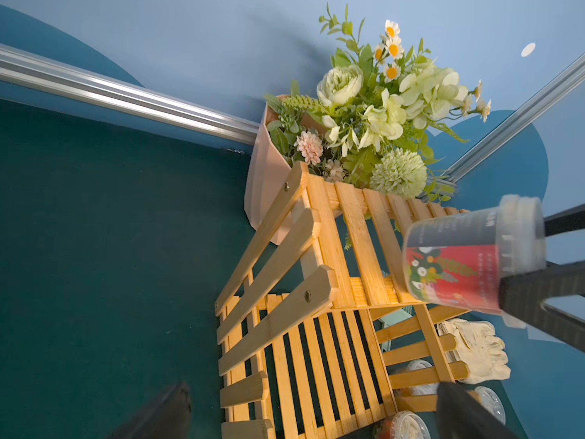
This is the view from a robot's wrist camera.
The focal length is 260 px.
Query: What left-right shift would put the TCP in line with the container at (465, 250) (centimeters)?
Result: right: 8.9
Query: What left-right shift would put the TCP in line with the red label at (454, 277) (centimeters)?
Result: right: 8.6
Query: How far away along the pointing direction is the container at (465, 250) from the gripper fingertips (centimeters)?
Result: 6.9
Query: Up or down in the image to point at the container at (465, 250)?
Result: up
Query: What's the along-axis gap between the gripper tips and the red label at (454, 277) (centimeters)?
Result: 6.7
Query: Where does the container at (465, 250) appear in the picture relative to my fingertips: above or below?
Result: above
